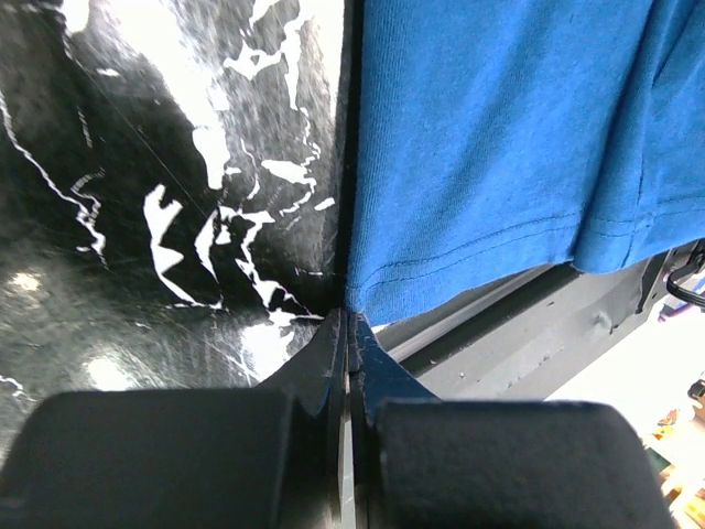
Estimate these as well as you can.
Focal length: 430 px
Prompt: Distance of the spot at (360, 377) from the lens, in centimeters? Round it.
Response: 9 cm

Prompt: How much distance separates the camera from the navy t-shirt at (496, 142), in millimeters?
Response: 146 mm

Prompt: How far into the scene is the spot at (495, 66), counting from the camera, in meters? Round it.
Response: 0.13 m

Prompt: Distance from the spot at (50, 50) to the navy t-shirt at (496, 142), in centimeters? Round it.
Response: 12 cm

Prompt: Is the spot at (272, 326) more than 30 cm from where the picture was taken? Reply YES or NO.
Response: NO

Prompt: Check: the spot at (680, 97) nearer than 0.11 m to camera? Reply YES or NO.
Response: NO

